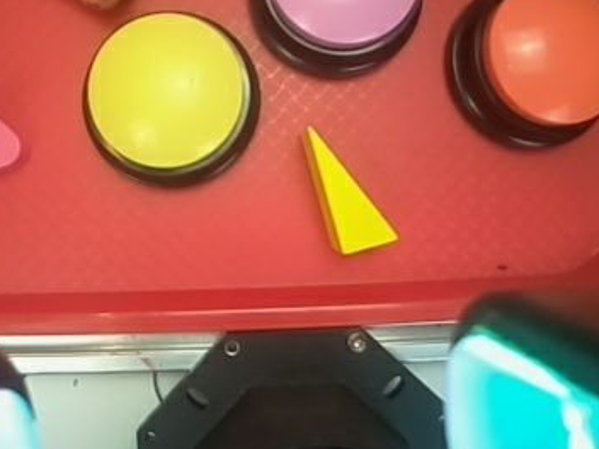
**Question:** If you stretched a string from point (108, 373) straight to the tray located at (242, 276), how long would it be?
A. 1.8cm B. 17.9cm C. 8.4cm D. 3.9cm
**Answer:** C

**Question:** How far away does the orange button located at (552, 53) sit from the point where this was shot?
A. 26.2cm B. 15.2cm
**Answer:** A

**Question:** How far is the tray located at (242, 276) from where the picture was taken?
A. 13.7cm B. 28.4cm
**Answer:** B

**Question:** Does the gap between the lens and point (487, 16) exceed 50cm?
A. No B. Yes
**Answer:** A

